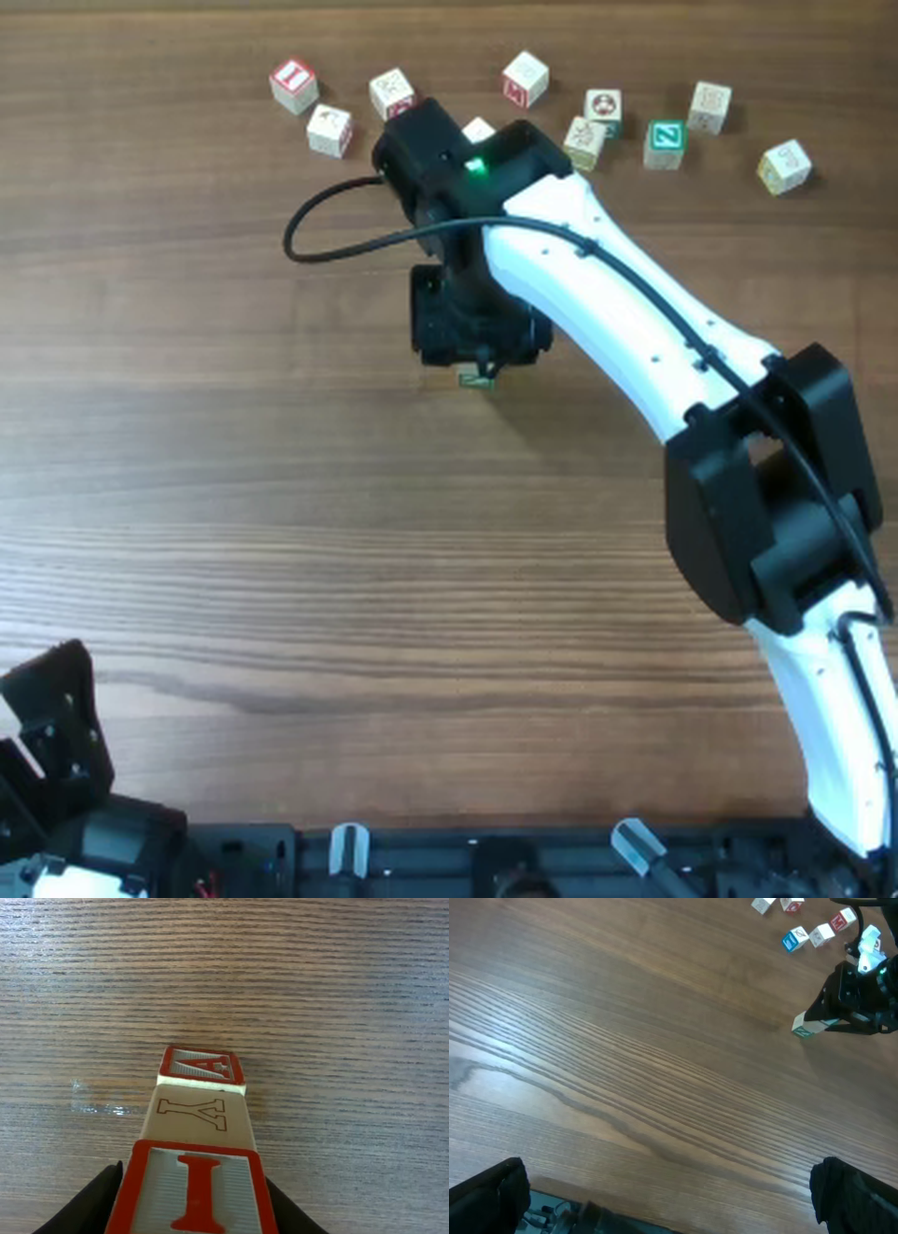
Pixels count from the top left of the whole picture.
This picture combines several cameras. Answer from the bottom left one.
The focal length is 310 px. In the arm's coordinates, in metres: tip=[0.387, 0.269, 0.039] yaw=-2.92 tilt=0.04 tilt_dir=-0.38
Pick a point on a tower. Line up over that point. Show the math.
Tower: at (190, 1116)
Where the gripper would land: (185, 1101)
Offset right in the image ≈ 0.002 m
Offset up in the image ≈ 0.022 m, ignoring height (the point only appears below the landing spot because of the viewpoint)
Image right, in the arm's axes = (cos(yaw), sin(yaw)) = (cos(-2.92), sin(-2.92)) = (-0.976, -0.220)
Image up, in the arm's axes = (-sin(yaw), cos(yaw)) = (0.220, -0.976)
Move = offset right × image right + offset up × image up = 0.002 × (-0.976, -0.220) + 0.022 × (0.220, -0.976) = (0.003, -0.022) m
New position = tip + move = (0.387, 0.269) + (0.003, -0.022) = (0.390, 0.247) m
Length of the move = √(0.003² + (-0.022)²) = 0.022 m
Lined up before the move (within 0.02 m)? 0.022 ≥ 0.02, so no
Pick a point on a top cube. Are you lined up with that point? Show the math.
Top cube: at (200, 1187)
Where the gripper would land: (185, 1101)
Offset right in the image ≈ 0.004 m
Offset up in the image ≈ 0.020 m, ignoring height (the point only appears below the landing spot because of the viewpoint)
Image right, in the arm's axes = (cos(yaw), sin(yaw)) = (cos(-2.92), sin(-2.92)) = (-0.976, -0.220)
Image up, in the arm's axes = (-sin(yaw), cos(yaw)) = (0.220, -0.976)
Move = offset right × image right + offset up × image up = 0.004 × (-0.976, -0.220) + 0.020 × (0.220, -0.976) = (0.000, -0.020) m
New position = tip + move = (0.387, 0.269) + (0.000, -0.020) = (0.387, 0.249) m
Length of the move = √(0.000² + (-0.020)²) = 0.02000 m
Lined up (within 0.02 m)? 0.02000 ≥ 0.02, so no
